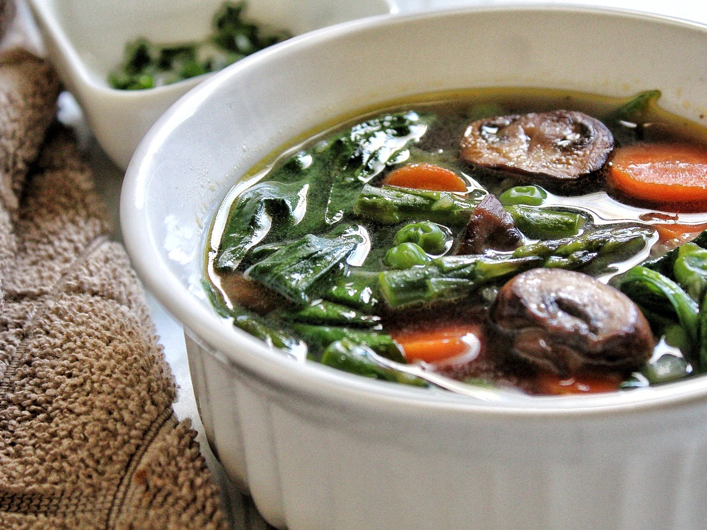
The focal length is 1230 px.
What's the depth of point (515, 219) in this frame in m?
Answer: 0.233
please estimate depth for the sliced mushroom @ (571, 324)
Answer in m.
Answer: 0.200
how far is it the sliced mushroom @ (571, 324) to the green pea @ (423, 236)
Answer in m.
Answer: 0.039
